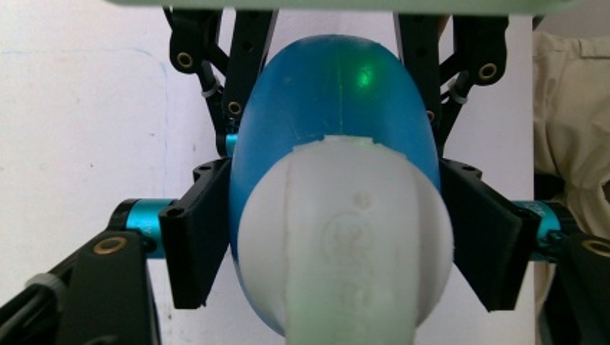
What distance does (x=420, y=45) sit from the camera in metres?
0.099

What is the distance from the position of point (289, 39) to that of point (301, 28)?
14mm

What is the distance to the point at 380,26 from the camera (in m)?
0.255

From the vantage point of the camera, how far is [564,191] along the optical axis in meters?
0.421

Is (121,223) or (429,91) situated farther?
(429,91)

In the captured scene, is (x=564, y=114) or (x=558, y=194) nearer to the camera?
(x=564, y=114)

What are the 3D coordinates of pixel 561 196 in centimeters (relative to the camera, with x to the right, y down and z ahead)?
(35.5, 3.3, 42.8)

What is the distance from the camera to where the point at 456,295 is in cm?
24.4

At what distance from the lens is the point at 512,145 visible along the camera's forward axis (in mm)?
244

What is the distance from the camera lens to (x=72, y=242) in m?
0.270

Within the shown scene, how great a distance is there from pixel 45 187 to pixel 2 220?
5.0cm

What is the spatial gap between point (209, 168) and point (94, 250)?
1.55 inches

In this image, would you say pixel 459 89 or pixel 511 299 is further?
pixel 459 89

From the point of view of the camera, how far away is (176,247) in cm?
7.4

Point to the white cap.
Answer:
(346, 243)

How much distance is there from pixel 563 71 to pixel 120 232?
1.491 ft

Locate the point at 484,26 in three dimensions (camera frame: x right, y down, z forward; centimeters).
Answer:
(5.5, -4.5, 9.5)

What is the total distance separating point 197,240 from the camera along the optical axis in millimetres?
77
